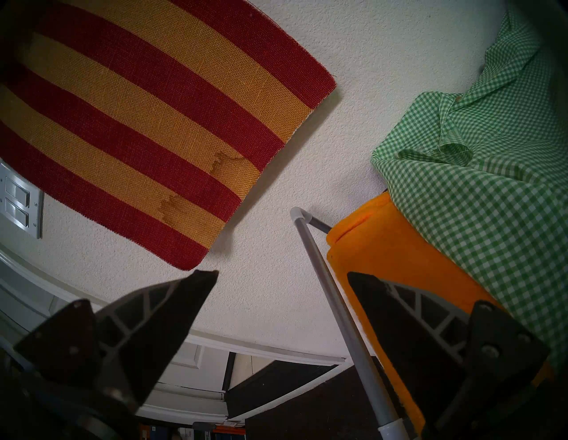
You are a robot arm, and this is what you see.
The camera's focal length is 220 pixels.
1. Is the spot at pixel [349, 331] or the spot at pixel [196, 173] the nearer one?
spot at pixel [349, 331]
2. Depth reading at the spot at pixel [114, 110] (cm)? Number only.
21.7
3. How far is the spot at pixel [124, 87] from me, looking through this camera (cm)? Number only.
20.6
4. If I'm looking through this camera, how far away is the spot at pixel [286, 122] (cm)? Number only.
25.5
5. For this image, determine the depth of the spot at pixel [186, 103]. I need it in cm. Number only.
23.4
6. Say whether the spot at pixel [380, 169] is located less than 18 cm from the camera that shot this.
no
